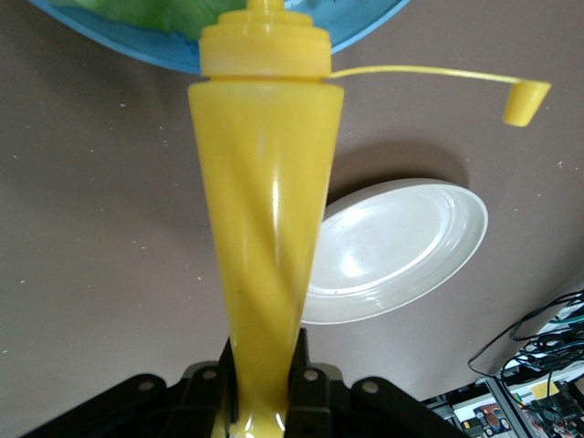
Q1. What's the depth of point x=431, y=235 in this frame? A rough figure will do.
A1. roughly 33 cm

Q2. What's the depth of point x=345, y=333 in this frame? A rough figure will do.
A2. roughly 48 cm

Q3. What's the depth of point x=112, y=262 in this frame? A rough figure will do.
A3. roughly 26 cm

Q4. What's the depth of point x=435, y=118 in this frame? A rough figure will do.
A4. roughly 24 cm

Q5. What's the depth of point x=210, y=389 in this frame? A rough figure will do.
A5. roughly 11 cm

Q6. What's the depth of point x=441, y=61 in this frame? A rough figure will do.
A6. roughly 21 cm

